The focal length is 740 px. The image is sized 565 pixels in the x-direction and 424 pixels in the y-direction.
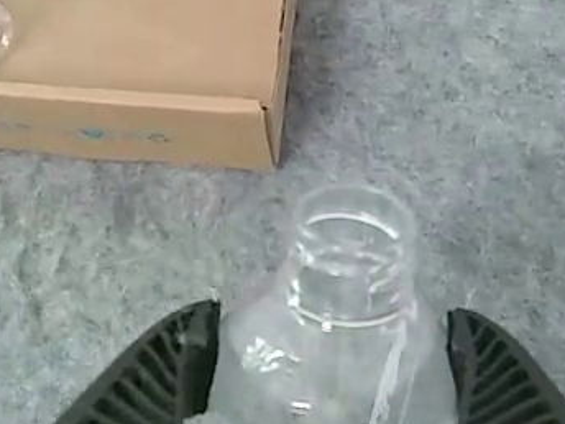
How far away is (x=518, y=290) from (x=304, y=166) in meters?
0.093

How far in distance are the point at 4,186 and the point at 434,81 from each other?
17.1 centimetres

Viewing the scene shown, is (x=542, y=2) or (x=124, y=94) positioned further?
(x=542, y=2)

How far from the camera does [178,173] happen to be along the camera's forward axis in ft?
0.952

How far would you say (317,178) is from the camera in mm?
284

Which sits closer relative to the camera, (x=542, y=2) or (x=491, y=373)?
(x=491, y=373)

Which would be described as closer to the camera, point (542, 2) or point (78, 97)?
point (78, 97)

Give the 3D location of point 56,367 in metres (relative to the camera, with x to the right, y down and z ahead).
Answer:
(-0.078, 0.054, 0.270)

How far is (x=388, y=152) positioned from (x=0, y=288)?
151 millimetres

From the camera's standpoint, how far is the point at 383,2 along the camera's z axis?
30.7 cm

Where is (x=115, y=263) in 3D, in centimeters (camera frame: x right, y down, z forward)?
(-6.1, 1.9, 28.1)

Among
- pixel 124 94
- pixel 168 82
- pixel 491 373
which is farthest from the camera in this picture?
pixel 168 82

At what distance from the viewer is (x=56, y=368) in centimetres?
27.0

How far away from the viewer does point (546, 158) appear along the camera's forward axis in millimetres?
279

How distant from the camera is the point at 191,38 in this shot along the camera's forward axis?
0.306 meters

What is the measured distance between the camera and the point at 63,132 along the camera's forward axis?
270mm

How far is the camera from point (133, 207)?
287 mm

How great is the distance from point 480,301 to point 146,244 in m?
0.125

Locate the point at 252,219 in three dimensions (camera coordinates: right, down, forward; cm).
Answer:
(-1.1, 0.3, 28.2)

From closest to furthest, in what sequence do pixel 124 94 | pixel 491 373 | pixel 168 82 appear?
pixel 491 373
pixel 124 94
pixel 168 82

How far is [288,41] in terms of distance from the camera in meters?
0.284

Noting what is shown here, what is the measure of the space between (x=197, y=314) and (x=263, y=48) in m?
0.193

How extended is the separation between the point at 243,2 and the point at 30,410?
0.175 metres
